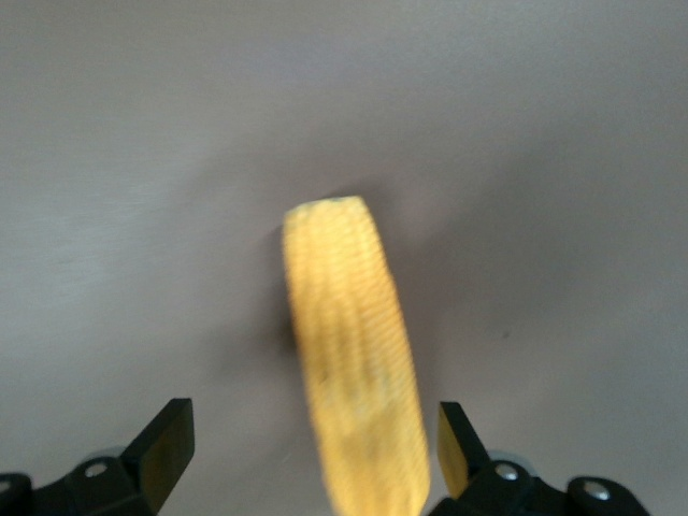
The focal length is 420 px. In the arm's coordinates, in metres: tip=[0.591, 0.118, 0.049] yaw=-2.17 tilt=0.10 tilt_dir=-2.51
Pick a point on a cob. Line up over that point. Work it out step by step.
Cob: at (355, 367)
Going straight down, the gripper lands at: (317, 391)
Error right in the image ≈ 0.016 m
Error up in the image ≈ 0.012 m
Image right, in the arm's axes = (cos(yaw), sin(yaw)) = (cos(-2.17), sin(-2.17)) = (-0.564, -0.826)
Image up, in the arm's axes = (-sin(yaw), cos(yaw)) = (0.826, -0.564)
Move = error right × image right + error up × image up = 0.016 × (-0.564, -0.826) + 0.012 × (0.826, -0.564) = (0.001, -0.020) m
Goal = tip + move = (0.591, 0.118) + (0.001, -0.020) = (0.592, 0.098) m
Length of the move = √(0.001² + (-0.020)²) = 0.02002 m
Already lined up (within 0.02 m)? 0.02002 ≥ 0.02, so no
